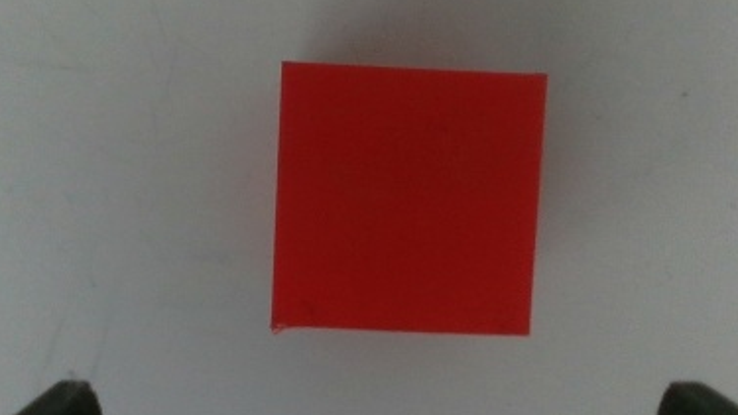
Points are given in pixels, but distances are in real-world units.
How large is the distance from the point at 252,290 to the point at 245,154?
0.033 m

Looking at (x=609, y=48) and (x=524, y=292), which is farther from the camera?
(x=609, y=48)

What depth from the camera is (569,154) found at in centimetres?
21.7

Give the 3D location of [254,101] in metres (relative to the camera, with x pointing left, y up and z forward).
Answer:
(0.027, 0.025, 0.210)

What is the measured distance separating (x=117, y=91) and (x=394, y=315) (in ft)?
0.287

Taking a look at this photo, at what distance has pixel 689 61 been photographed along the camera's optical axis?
0.216 metres

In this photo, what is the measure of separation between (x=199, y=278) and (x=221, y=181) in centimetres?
2.4

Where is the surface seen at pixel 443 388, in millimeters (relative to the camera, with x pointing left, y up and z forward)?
(-18, -45, 221)

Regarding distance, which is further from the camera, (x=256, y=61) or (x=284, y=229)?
(x=256, y=61)

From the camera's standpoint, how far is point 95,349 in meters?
0.215

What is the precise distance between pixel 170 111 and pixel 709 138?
0.423ft

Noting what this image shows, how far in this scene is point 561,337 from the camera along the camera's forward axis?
0.727 feet

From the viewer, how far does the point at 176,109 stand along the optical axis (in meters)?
0.209

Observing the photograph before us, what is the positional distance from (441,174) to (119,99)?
3.31 inches

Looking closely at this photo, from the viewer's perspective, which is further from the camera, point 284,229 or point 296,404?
point 296,404

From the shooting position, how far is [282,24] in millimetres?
208

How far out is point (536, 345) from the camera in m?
0.221

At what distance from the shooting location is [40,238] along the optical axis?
0.211 metres

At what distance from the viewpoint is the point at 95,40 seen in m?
0.205

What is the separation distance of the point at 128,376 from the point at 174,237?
3.7 centimetres

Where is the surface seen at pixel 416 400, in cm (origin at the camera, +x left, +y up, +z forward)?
(-1.2, -4.8, 22.1)
